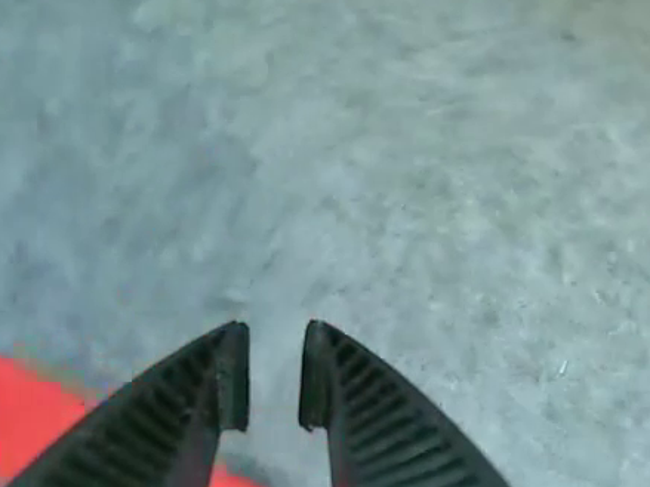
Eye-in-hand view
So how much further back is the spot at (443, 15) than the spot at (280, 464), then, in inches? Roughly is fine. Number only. 1
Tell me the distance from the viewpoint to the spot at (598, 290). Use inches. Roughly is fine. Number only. 7
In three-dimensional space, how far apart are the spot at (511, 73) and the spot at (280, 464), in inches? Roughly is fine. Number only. 5
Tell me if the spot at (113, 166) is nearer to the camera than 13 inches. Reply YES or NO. YES.
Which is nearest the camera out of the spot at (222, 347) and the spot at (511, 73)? spot at (222, 347)
